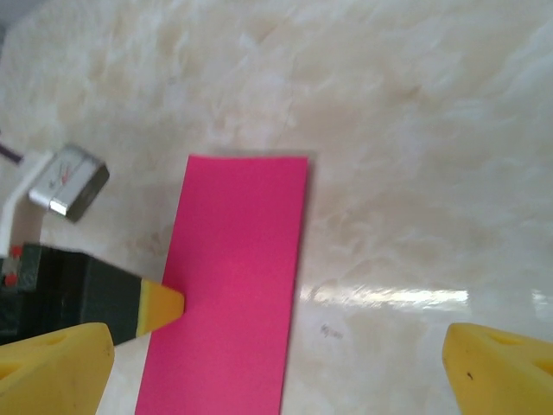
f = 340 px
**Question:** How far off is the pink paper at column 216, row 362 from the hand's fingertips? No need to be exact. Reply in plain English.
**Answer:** The fingertips are 6in from the pink paper at column 216, row 362.

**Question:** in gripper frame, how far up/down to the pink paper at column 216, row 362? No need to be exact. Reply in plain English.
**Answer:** The up/down offset of the pink paper at column 216, row 362 from the tool axis, in the end effector's frame, is 5in down.

